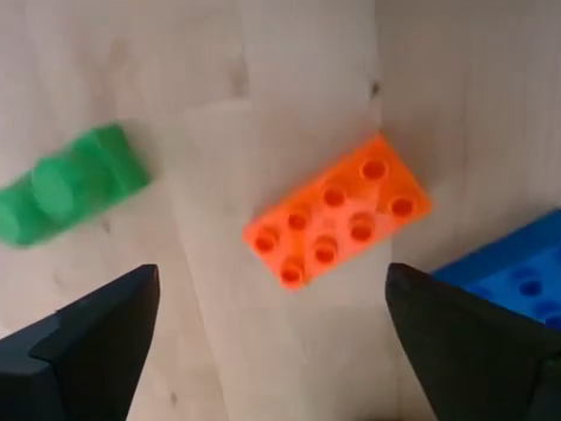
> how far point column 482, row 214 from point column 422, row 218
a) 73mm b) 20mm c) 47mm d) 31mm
b)
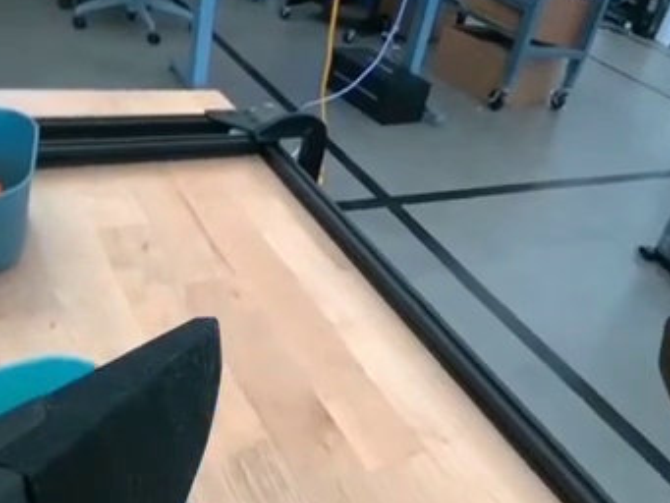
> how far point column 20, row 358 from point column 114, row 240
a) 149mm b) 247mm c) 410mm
a)
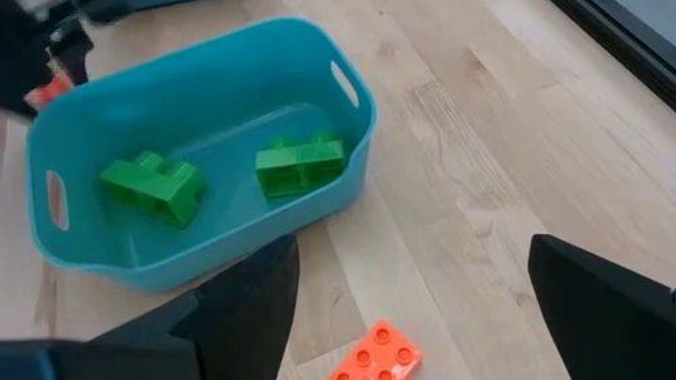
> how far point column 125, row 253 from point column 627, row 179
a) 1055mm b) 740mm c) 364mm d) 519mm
c)
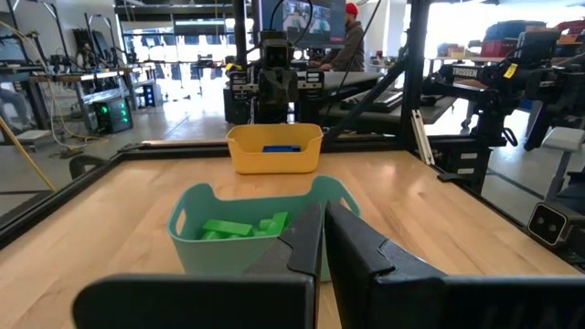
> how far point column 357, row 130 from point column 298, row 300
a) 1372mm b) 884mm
b)
